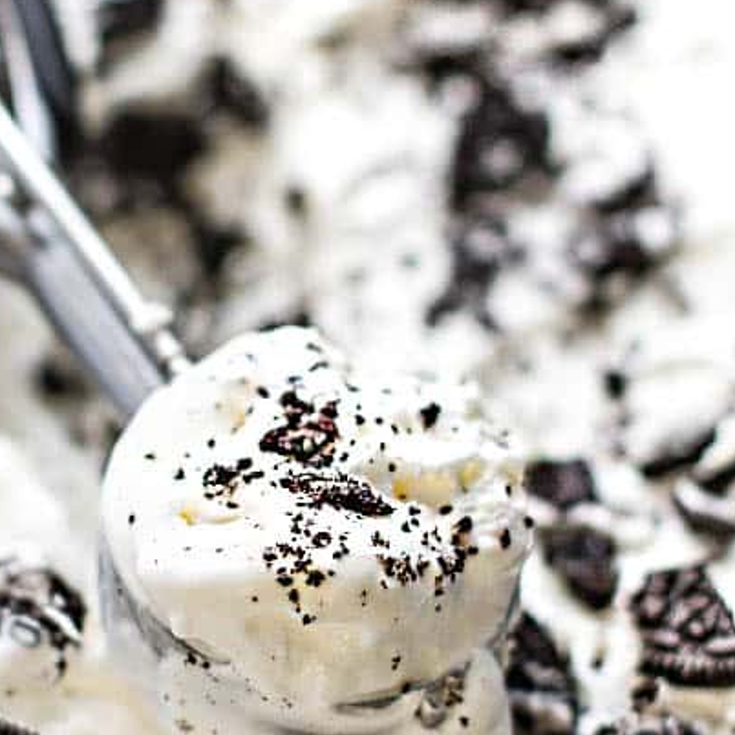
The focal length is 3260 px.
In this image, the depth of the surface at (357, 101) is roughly 56 cm.
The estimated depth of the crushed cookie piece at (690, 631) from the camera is 46 cm.
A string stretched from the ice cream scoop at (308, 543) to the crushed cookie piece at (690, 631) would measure 7 cm.
